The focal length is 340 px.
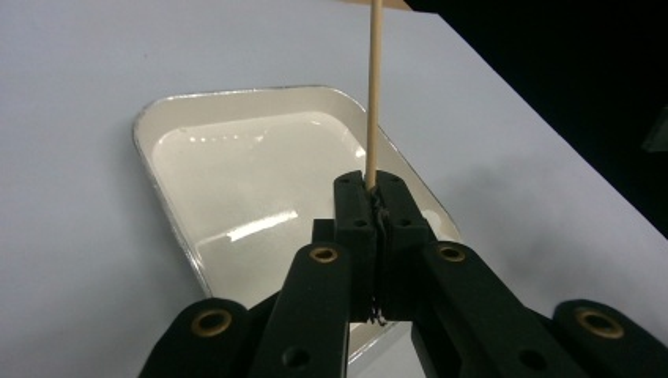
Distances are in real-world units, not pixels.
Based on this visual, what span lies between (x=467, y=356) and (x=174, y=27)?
261 millimetres

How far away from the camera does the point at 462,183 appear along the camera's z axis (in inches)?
11.02

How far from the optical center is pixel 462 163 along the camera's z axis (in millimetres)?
299

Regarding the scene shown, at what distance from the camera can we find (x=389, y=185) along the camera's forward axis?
0.331 ft

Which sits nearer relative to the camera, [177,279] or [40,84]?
[177,279]

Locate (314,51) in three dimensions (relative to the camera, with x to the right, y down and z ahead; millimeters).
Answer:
(-16, -119, 296)

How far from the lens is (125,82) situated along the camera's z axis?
188 millimetres

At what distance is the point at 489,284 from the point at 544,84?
0.721 metres

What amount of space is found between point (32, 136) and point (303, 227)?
0.129 m

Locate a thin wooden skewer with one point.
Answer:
[374,77]

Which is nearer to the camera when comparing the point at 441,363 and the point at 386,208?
the point at 441,363

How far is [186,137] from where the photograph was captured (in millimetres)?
181

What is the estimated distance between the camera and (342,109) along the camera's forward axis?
0.802ft

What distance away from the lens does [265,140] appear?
20.6cm

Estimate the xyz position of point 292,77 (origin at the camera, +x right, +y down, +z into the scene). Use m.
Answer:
(-0.030, -0.084, 0.258)

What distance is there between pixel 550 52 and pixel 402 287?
73.1 centimetres

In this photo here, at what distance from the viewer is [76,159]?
5.95 inches

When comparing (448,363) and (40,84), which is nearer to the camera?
(448,363)
